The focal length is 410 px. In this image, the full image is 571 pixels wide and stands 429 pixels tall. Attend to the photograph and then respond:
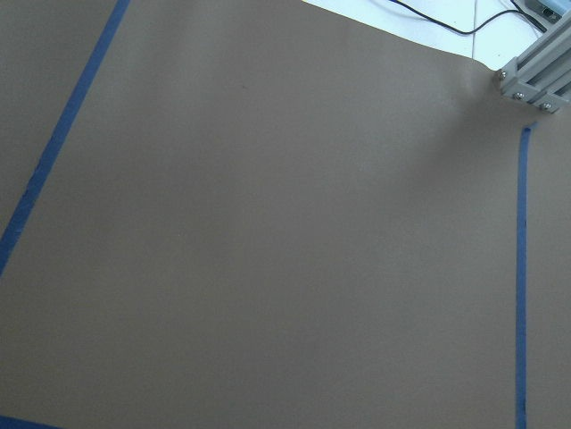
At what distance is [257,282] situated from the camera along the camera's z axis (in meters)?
0.309

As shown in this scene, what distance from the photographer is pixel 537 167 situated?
408mm

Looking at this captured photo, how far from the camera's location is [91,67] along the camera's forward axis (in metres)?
0.332

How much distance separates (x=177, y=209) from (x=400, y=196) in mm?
188

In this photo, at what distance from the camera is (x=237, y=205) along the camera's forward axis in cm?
32.4

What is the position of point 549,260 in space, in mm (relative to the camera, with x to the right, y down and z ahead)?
(240, 40, 377)

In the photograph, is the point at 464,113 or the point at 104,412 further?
the point at 464,113

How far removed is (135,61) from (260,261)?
0.642 ft

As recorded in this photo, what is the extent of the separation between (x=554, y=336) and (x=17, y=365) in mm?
409

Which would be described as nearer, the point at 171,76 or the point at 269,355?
the point at 269,355

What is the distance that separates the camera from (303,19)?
0.398 metres

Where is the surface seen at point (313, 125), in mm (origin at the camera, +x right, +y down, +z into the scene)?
(24, -80, 364)

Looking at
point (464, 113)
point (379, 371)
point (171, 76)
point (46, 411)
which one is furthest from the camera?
point (464, 113)

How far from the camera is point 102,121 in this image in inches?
12.62

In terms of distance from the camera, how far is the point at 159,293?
0.953 ft

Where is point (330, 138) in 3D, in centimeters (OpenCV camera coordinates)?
(3.9, -6.8, 36.3)

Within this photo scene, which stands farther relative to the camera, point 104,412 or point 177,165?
point 177,165

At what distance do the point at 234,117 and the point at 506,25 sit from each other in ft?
1.676

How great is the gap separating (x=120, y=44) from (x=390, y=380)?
343mm

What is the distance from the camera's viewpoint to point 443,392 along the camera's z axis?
0.315m

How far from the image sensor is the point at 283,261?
319 mm

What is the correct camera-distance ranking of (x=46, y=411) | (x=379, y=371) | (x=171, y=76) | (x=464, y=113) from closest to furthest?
(x=46, y=411) → (x=379, y=371) → (x=171, y=76) → (x=464, y=113)

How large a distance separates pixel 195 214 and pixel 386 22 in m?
0.421
